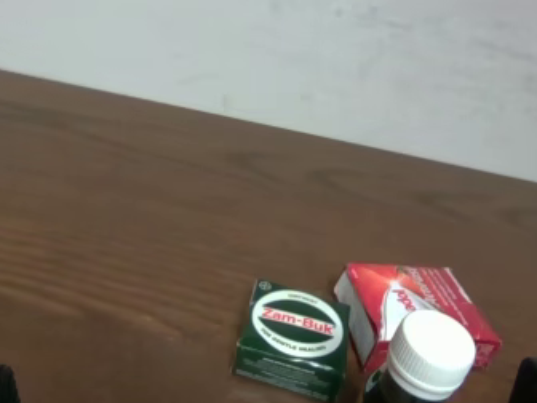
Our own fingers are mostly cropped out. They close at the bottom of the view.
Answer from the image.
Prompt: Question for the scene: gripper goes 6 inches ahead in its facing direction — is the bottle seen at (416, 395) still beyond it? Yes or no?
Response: no

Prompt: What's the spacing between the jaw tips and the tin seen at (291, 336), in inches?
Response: approx. 8.2 inches

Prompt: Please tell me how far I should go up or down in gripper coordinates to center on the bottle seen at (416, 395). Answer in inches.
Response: down: 3.0 inches

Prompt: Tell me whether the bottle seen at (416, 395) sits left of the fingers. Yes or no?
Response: no

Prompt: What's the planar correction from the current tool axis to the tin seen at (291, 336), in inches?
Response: right: 0.9 inches, down: 5.0 inches

